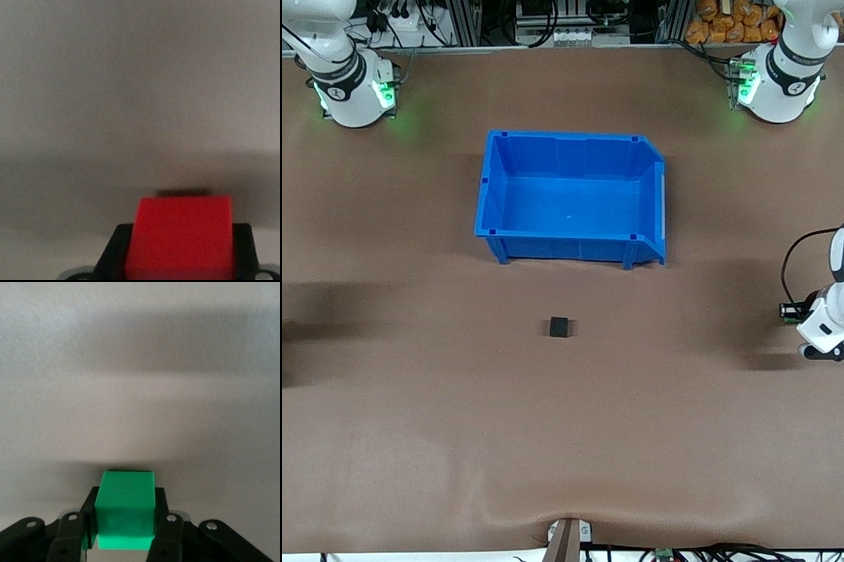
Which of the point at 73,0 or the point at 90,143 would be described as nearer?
the point at 73,0

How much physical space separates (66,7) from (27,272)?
121 millimetres

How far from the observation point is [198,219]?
15.1cm

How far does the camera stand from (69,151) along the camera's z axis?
0.164 meters

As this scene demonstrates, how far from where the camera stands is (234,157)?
154 mm

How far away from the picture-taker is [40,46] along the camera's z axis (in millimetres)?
145

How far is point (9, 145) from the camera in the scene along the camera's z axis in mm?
167

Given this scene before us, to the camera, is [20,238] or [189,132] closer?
[189,132]

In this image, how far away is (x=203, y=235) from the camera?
14.4 centimetres

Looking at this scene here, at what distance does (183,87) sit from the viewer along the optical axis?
5.63 inches

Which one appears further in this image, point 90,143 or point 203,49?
point 90,143

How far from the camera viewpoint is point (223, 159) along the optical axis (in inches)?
6.10

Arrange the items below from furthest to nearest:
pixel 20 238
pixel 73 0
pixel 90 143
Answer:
pixel 20 238, pixel 90 143, pixel 73 0

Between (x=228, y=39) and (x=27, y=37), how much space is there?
2.66 inches

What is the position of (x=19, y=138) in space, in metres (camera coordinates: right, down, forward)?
(-0.044, -0.001, 0.165)

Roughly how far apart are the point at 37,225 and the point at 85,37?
8.5 cm

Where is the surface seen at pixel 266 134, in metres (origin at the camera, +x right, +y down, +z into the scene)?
(0.046, -0.002, 0.147)

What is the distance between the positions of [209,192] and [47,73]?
0.075 m

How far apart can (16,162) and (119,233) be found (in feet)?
0.161

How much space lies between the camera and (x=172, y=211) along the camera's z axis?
0.156m

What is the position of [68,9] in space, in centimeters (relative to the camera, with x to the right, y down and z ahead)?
(-2.3, -4.3, 13.7)

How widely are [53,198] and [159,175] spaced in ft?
0.147

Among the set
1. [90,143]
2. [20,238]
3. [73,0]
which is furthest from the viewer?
[20,238]
